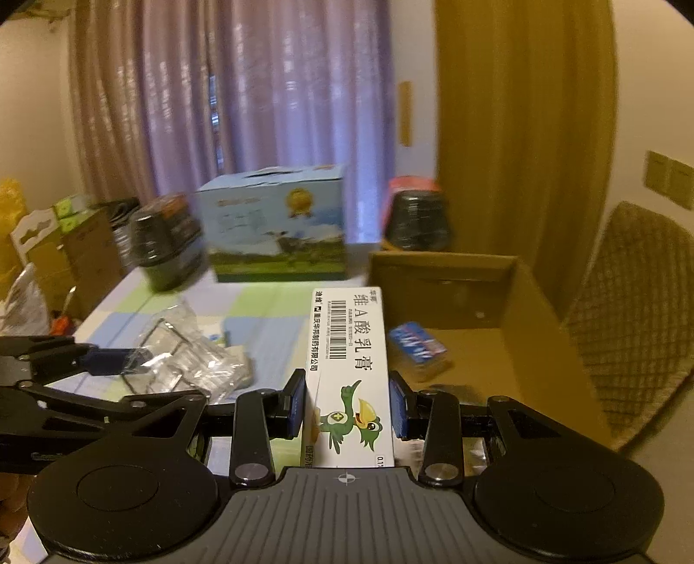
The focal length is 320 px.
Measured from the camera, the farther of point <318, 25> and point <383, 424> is point <318, 25>.
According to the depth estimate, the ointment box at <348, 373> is 14 centimetres from the camera.
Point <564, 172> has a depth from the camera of 64 centimetres.
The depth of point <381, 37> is 108 centimetres.
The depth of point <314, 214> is 56 centimetres.
